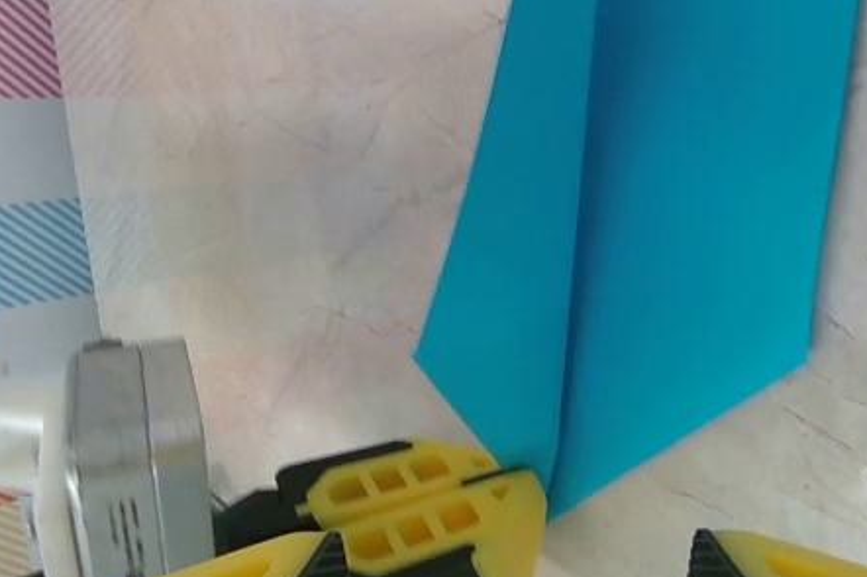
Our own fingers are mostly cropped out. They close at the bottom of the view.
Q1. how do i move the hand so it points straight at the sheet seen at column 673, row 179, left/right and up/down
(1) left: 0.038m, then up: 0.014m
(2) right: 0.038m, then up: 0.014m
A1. 2

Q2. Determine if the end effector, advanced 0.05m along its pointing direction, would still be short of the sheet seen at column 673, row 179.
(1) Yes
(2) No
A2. 1

